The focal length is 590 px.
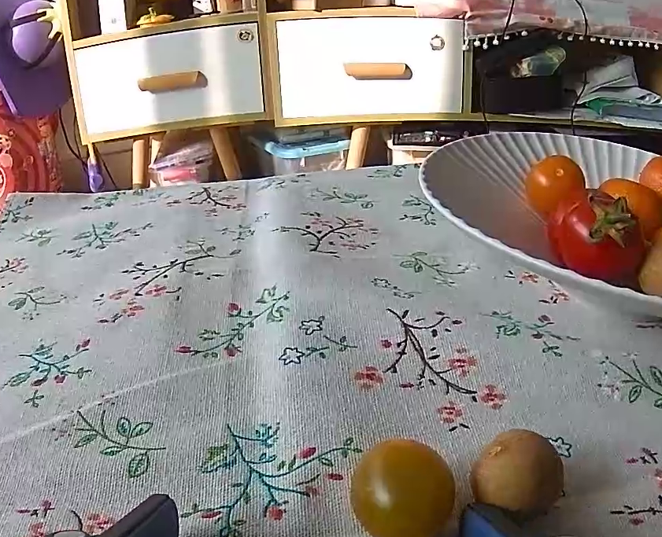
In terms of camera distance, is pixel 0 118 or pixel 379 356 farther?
pixel 0 118

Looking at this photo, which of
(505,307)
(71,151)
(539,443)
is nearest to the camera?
(539,443)

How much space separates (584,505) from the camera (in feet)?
0.495

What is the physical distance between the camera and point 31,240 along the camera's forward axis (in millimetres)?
331

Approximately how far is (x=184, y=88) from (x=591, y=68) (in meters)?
0.844

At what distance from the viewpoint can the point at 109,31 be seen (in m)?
1.006

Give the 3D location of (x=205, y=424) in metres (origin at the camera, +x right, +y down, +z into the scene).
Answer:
(-0.042, 0.051, 0.186)

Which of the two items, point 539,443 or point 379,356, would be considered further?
point 379,356

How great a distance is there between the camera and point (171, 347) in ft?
0.729

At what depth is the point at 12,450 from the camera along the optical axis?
0.571 ft

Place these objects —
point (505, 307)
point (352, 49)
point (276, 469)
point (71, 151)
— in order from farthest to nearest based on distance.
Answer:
point (71, 151) → point (352, 49) → point (505, 307) → point (276, 469)

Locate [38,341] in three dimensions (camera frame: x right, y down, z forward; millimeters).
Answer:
(-128, 28, 233)

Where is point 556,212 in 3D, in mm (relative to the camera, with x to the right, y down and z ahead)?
(105, -29, 260)

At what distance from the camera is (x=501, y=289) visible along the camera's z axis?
261 mm

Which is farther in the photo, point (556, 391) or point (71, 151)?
point (71, 151)

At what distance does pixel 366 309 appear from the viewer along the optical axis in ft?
0.766

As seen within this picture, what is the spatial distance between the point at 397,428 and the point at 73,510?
0.106m

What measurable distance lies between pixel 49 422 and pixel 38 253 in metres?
0.159

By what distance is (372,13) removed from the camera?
1.019 metres

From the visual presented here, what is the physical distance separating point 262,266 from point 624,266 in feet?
0.521

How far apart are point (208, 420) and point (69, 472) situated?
5.0cm

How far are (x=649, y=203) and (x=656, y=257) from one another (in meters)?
0.065

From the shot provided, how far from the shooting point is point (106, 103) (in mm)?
1049
